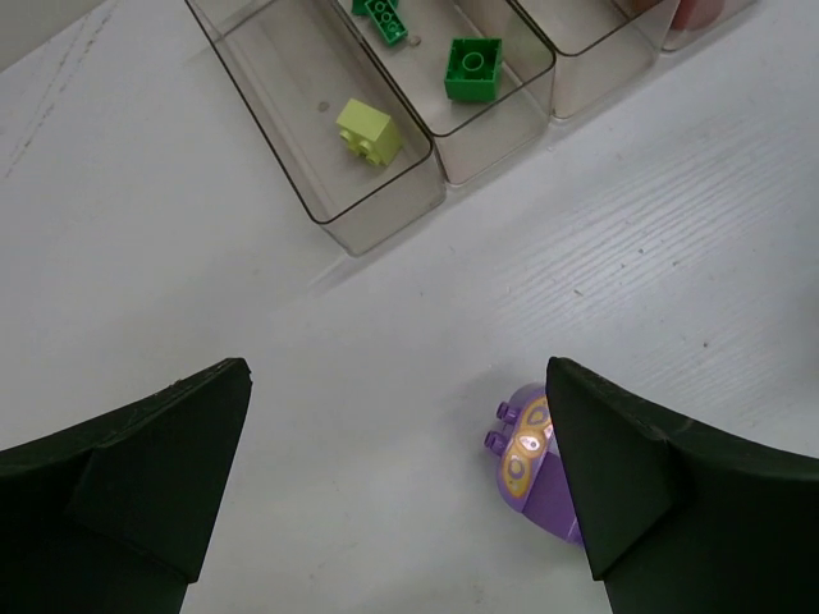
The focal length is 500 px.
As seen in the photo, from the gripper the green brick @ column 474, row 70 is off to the right.
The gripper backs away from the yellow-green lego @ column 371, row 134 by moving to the right.
